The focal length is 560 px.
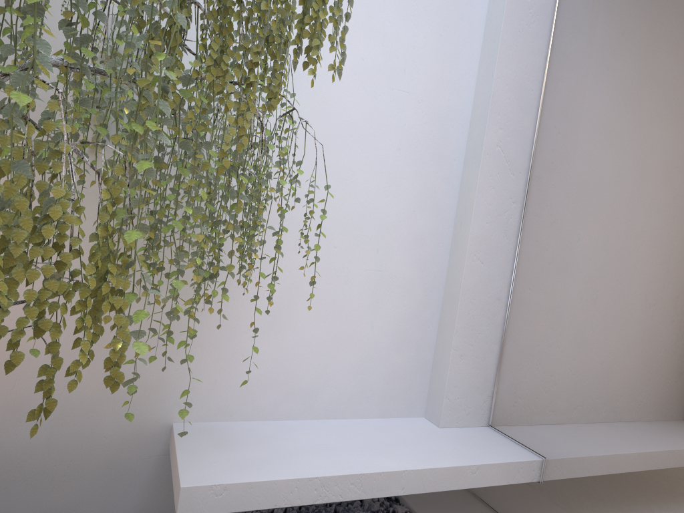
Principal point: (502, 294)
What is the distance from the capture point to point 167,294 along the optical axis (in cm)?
230

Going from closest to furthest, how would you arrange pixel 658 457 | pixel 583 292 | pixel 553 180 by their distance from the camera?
pixel 658 457 → pixel 583 292 → pixel 553 180

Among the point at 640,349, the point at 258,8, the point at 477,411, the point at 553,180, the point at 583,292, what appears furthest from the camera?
the point at 477,411

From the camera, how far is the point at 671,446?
1.98m

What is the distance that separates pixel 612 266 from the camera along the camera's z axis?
7.67 ft

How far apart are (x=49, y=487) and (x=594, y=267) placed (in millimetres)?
2309

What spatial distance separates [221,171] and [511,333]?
1775 mm

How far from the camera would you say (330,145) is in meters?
2.57

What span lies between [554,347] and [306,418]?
121cm

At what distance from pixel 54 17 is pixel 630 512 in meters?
2.79

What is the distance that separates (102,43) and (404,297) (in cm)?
158

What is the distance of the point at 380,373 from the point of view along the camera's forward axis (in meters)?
2.83

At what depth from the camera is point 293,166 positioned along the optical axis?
2498 millimetres

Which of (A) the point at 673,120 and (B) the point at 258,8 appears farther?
(A) the point at 673,120

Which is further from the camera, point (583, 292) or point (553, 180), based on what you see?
point (553, 180)

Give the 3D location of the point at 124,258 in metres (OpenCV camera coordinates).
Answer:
(-0.73, -0.07, 1.09)

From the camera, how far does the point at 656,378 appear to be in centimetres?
207

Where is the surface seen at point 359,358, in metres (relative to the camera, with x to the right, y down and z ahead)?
(-0.68, 0.31, 2.76)

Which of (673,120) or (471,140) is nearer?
(673,120)

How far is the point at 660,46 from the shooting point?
225cm

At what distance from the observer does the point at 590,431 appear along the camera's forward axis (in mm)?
2330

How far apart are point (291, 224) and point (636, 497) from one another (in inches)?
73.3

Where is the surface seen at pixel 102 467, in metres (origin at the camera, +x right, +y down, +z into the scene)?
(-1.58, 0.69, 2.24)
